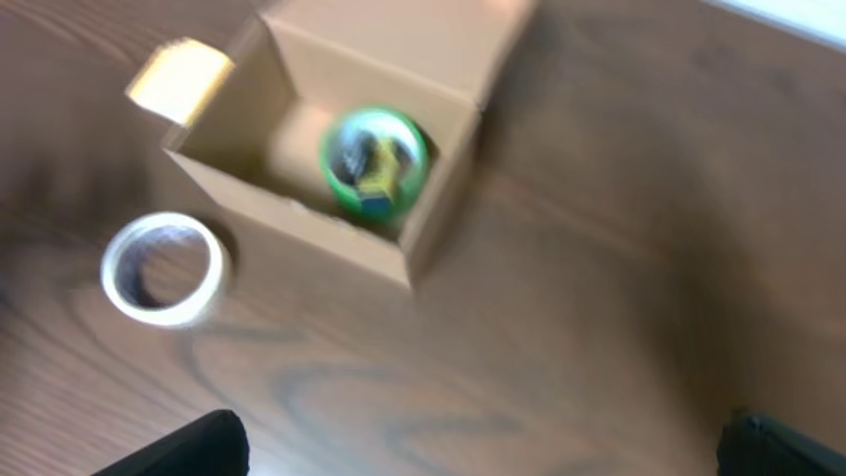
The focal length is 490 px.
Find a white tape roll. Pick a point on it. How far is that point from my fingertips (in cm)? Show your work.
Where the fingertips would meet: at (476, 448), depth ≈ 9.5 cm
White tape roll: at (161, 228), depth ≈ 42.3 cm
Forward = object depth - fingertip depth = 42.3 - 9.5 = 32.8 cm
Right of the fingertips ≈ -27.5 cm
Down from the fingertips ≈ -7.1 cm
Straight-line distance = √(forward² + right² + down²) = √(32.8² + (-27.5)² + (-7.1)²) = 43.4 cm
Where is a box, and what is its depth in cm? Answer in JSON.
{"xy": [333, 57], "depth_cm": 39.5}
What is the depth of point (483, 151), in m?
0.481
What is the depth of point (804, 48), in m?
0.551
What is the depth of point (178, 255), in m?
0.426
